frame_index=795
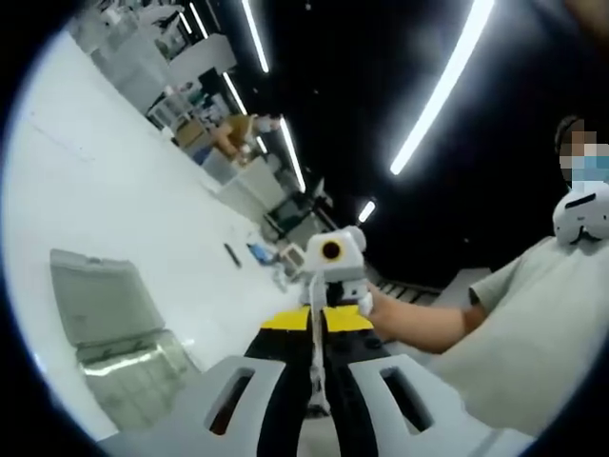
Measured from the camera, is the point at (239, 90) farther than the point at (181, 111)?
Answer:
Yes
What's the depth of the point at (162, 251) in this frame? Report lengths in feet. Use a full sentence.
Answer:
The distance between the camera and the point at (162, 251) comes out to 1.2 feet.
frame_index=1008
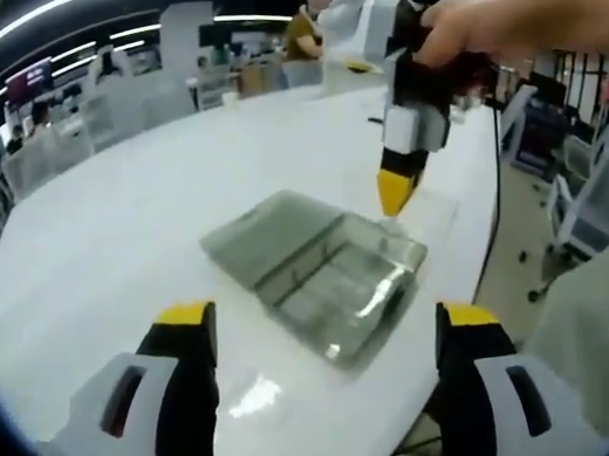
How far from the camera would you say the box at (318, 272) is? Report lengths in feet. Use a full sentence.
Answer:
Seen from the camera, the box at (318, 272) lies at a depth of 1.0 feet.
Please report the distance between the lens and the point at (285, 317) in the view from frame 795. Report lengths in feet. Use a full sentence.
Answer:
The point at (285, 317) in the view from frame 795 is at a depth of 0.3 feet.
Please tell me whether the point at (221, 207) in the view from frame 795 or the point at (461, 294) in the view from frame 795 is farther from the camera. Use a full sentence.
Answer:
Between the point at (461, 294) in the view from frame 795 and the point at (221, 207) in the view from frame 795, the one that lies farther from the camera is the point at (461, 294) in the view from frame 795.
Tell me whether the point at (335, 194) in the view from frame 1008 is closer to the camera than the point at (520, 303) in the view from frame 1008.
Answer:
Yes
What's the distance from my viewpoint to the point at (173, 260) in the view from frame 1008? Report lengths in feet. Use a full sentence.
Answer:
The distance from the camera to the point at (173, 260) in the view from frame 1008 is 1.1 feet.
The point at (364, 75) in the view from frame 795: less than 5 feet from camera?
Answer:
No
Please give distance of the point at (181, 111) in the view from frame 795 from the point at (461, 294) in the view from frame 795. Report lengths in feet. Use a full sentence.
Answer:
As the crow flies, the point at (181, 111) in the view from frame 795 to the point at (461, 294) in the view from frame 795 is 14.6 feet.
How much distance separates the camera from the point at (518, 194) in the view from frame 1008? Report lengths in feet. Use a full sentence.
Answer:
The point at (518, 194) in the view from frame 1008 has a depth from the camera of 5.5 feet.
